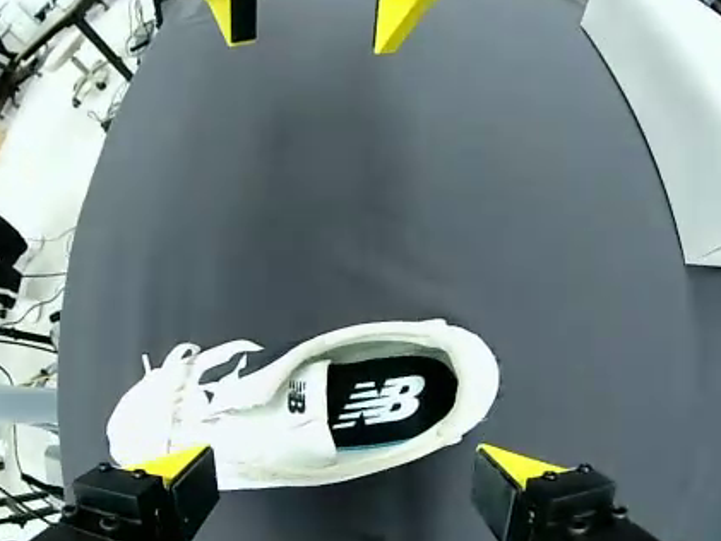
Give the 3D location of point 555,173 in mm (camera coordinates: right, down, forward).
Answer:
(181, -96, 293)

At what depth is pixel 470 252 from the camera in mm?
278

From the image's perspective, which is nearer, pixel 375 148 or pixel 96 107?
pixel 375 148

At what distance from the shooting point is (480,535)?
21.0 centimetres

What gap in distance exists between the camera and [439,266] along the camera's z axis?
10.91 inches

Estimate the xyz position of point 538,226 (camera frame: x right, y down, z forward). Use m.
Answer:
(0.151, -0.041, 0.279)

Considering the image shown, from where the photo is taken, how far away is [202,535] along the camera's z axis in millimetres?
225

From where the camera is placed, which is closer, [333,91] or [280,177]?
[280,177]

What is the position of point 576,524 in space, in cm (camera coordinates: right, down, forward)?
(4.9, 5.3, 5.3)

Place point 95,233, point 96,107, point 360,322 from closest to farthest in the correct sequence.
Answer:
point 360,322, point 95,233, point 96,107

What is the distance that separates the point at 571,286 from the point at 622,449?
0.15 meters

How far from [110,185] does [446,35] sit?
1.448ft

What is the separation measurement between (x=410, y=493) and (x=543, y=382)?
0.13m

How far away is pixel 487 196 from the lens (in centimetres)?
29.2

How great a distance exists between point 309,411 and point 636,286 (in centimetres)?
29.5

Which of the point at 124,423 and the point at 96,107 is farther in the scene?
the point at 96,107

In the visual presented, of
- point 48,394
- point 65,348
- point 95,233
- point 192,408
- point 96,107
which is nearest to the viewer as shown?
point 192,408

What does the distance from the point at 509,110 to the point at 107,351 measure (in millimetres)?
469

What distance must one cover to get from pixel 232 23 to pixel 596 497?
0.820ft

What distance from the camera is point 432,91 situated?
33.4 centimetres

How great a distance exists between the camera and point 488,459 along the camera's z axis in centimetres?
9.0

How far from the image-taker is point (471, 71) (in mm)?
341

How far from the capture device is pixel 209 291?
0.29m
